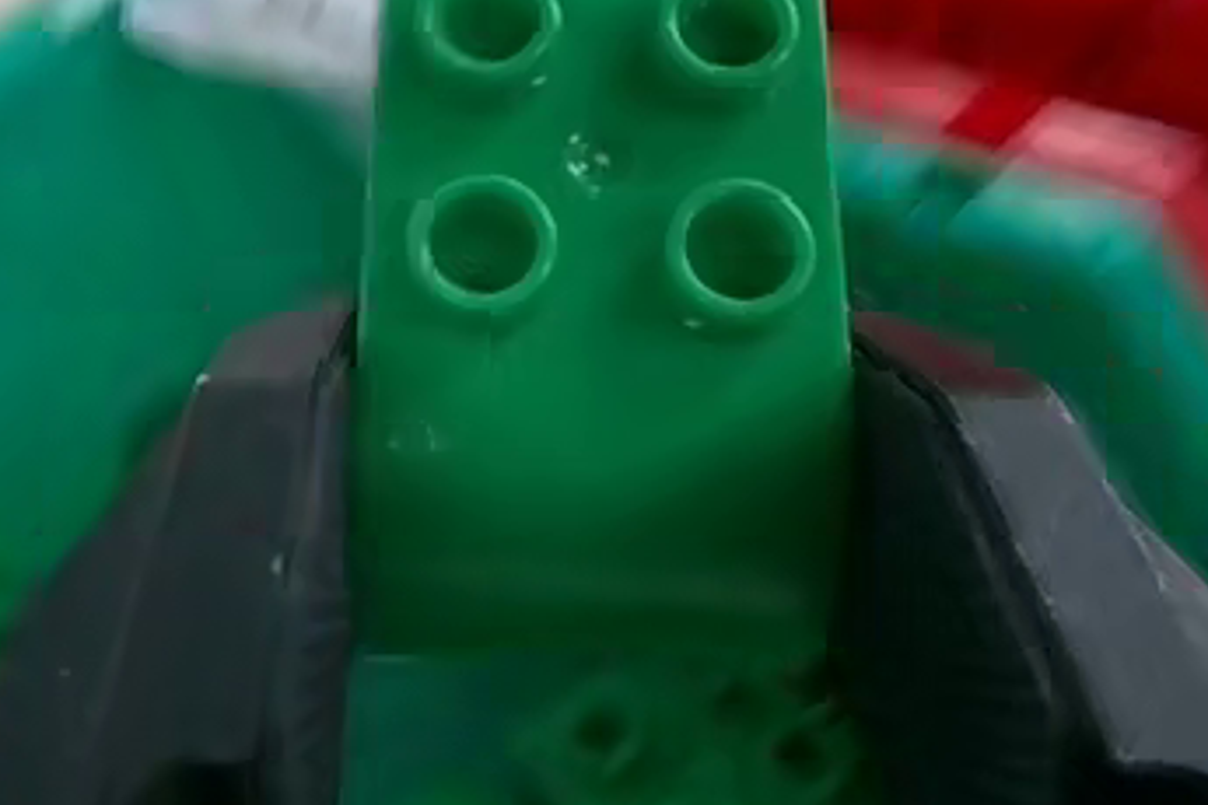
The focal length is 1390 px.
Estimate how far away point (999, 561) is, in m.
0.065
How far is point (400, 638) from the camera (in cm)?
8.7
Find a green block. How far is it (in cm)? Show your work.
Pixel: (604, 309)
Edge pixels: (365, 259), (841, 270)
Span in pixels = sqrt((841 - 365)^2 + (270 - 259)^2) = 476 px
True span ≈ 3.0 cm
Depth = focal length * true span / span in pixels = 1390 * 3.0 / 476 = 8.8 cm
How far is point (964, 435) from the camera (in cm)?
7.1
